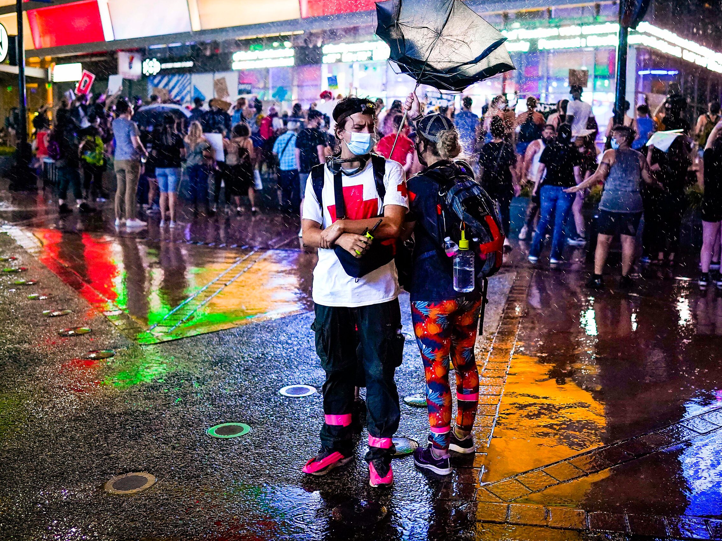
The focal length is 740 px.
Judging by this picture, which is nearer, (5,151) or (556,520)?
(556,520)

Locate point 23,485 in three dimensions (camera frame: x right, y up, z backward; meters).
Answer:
(-1.82, -1.16, -4.05)

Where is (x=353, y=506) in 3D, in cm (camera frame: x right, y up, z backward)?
(-4, -121, -382)

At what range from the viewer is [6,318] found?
750cm

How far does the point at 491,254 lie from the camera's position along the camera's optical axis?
413 centimetres

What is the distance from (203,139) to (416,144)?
443 inches

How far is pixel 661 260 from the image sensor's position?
35.3ft

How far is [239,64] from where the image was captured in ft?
81.9

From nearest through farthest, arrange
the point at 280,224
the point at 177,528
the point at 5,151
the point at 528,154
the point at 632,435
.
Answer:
the point at 177,528 < the point at 632,435 < the point at 528,154 < the point at 280,224 < the point at 5,151

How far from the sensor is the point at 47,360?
20.3 ft

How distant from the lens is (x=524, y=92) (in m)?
19.0

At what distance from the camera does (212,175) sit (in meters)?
16.1

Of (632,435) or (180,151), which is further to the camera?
(180,151)

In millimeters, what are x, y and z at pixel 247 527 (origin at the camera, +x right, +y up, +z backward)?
(-551, -1247, -3607)

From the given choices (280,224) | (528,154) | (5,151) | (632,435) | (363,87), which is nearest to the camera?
(632,435)

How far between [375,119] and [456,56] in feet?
2.13

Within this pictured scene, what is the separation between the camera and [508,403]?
17.4 feet

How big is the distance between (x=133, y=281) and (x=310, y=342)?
342 cm

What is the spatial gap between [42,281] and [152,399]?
4.57m

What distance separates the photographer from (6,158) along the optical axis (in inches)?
1019

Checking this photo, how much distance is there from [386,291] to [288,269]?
6.21m

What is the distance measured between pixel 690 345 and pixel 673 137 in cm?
415

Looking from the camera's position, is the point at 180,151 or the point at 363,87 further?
the point at 363,87
